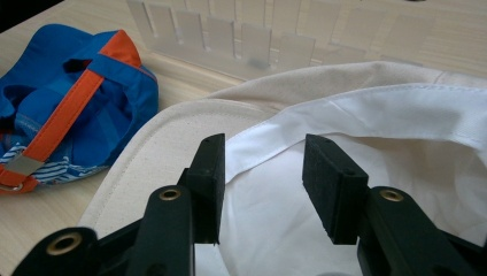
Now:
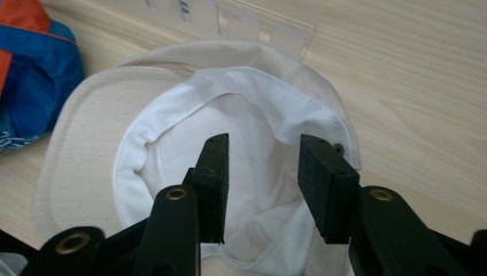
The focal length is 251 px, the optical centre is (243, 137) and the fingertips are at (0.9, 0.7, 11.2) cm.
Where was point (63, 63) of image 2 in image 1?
[144, 96]
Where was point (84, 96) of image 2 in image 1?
[157, 126]
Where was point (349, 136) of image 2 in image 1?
out of view
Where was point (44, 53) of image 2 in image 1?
[131, 83]
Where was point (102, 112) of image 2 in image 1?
[172, 146]
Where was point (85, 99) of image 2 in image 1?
[157, 130]
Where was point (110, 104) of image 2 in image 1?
[183, 138]
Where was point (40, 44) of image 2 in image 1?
[131, 75]
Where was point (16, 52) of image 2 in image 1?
[108, 78]
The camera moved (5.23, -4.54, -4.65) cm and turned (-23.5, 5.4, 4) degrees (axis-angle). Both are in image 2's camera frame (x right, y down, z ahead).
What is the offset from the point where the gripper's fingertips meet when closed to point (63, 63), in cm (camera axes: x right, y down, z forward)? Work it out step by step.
Match in image 1: (144, 96)
Lens distortion: small
Without the rotation = (144, 96) rotated by (23.5, -5.4, -4) degrees = (88, -20)
Shift in y = -20 - 63 = -83 px
Pixels from centre = -20 - 137 = -157 px
Depth = (focal length · move down - pixels from centre · move ahead) / shift = (251 · (-4.54) - (-157) · (-4.65)) / (-83) = (-1139.54 - 730.05) / (-83) = -1869.59 / (-83) = 22.5 cm
Right of the camera ≈ -16.3 cm
Down from the camera ≈ -6.7 cm
Offset = (right, down, depth) - fingertips = (-16.3, -6.7, 22.5) - (0.9, 0.7, 11.2) = (-17.2, -7.4, 11.3) cm
Between the fingers? no
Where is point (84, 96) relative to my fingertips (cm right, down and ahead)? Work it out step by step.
Match in image 1: (157, 126)
Lens distortion: small
Without the rotation = (157, 126) rotated by (23.5, -5.4, -4) degrees = (114, 20)
Shift in y = 20 - 96 = -76 px
Pixels from centre = 20 - 137 = -117 px
Depth = (focal length · move down - pixels from centre · move ahead) / shift = (251 · (-4.54) - (-117) · (-4.65)) / (-76) = (-1139.54 - 544.05) / (-76) = -1683.59 / (-76) = 22.2 cm
Right of the camera = (x - centre x) · depth / focal length = (84 - 243) · 22.2 / 251 = -14.1 cm
Down from the camera = (y - centre y) · depth / focal length = (96 - 137) · 22.2 / 251 = -3.6 cm
Offset = (right, down, depth) - fingertips = (-14.1, -3.6, 22.2) - (0.9, 0.7, 11.2) = (-15.0, -4.3, 11.0) cm
Between the fingers? no
